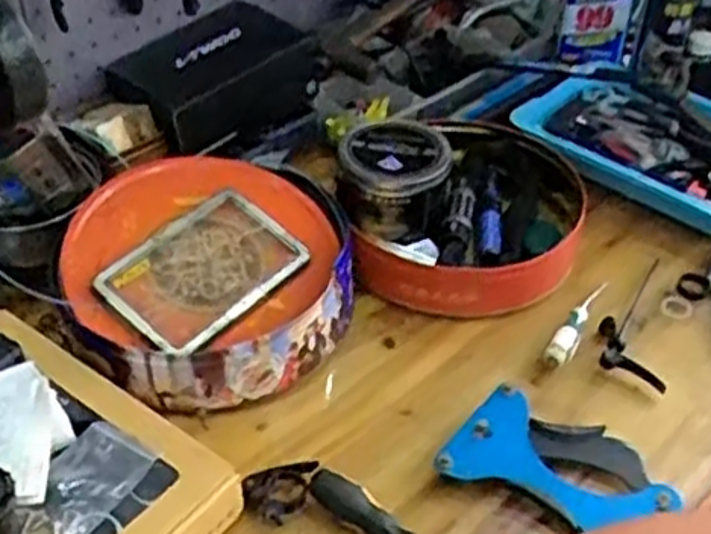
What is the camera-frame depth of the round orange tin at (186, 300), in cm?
91.7
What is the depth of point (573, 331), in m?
0.935
